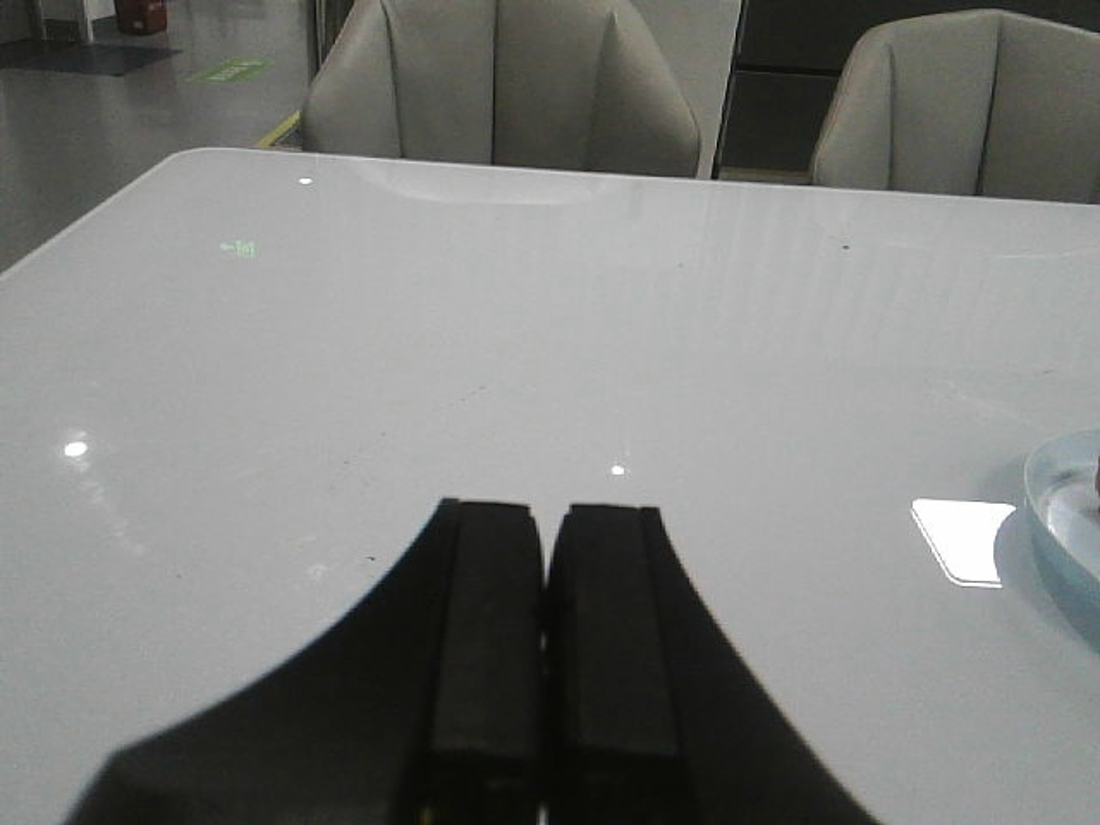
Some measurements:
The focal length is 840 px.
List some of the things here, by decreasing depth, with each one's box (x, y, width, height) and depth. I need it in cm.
gray upholstered chair: [302, 0, 398, 175]; 108.0 cm
gray upholstered chair: [811, 10, 289, 193]; 102.5 cm
light blue bowl: [1024, 430, 76, 180]; 41.7 cm

